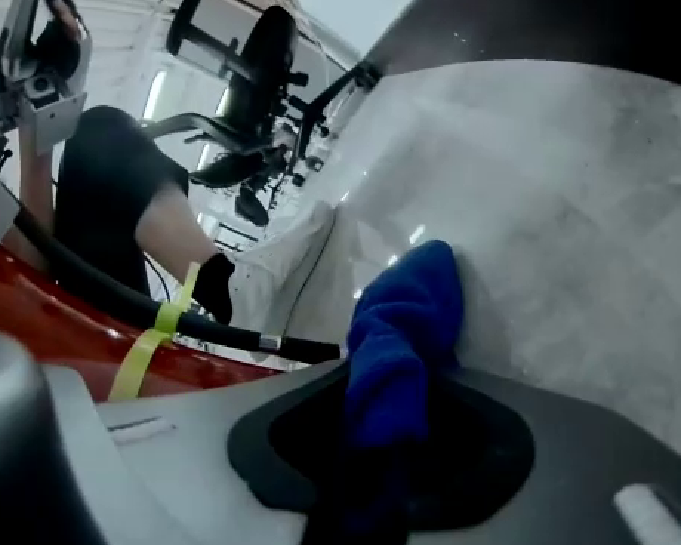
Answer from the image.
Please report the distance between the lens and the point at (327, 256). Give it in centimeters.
31.5 cm.

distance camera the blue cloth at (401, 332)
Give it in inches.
3.9 in.

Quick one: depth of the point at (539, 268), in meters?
0.070 m.

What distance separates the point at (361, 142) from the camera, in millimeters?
421 mm.

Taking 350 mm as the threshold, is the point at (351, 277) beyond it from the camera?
No.

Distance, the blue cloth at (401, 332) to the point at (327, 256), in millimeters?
226 mm.

